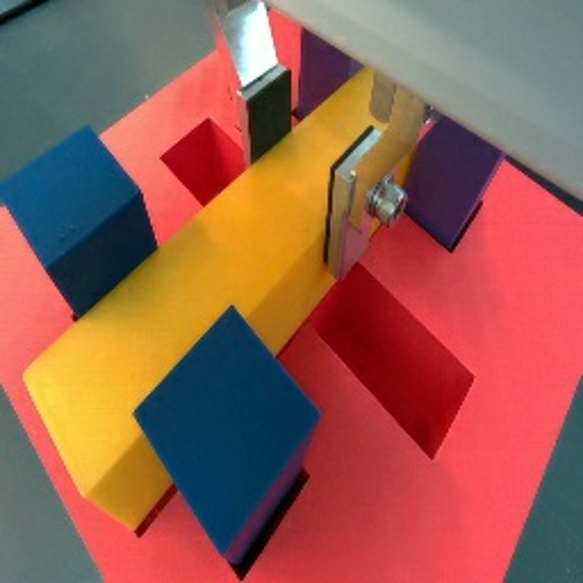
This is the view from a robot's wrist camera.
In camera coordinates, the point at (522, 495) has a depth of 12.4 centimeters.
Measured from the camera, the point at (502, 486) is 12.5 centimeters away.
The camera's distance to the point at (333, 549) comes out to 11.5 centimeters.
From where the picture was taken, the point at (345, 78) is about 16.4 centimeters away.
The distance from the camera to the point at (458, 470) is 12.7 centimeters.
The direct distance between the point at (345, 78) and the point at (458, 470) works out to 13.2 centimeters.
The z-distance from the camera to the point at (461, 269) is 16.1 centimeters.
